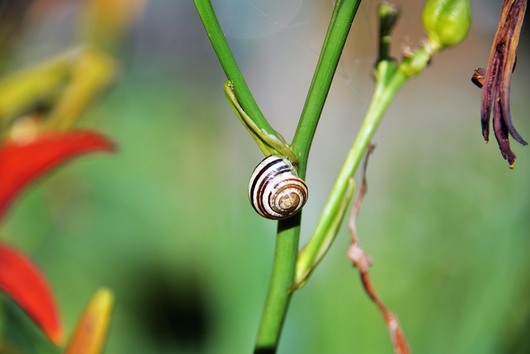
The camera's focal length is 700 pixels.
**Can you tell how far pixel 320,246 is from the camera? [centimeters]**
roughly 21.3 cm

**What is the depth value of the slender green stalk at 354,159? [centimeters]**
roughly 21.5 cm

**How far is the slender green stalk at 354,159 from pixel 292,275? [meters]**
roughly 0.040 m

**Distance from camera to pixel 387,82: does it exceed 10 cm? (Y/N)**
Y

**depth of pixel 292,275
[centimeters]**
roughly 20.6 cm

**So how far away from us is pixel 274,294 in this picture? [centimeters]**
roughly 20.7 cm

